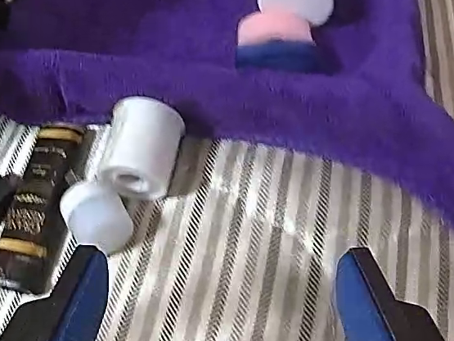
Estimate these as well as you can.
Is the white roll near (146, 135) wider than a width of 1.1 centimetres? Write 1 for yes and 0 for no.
1
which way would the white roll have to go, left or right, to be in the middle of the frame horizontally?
right
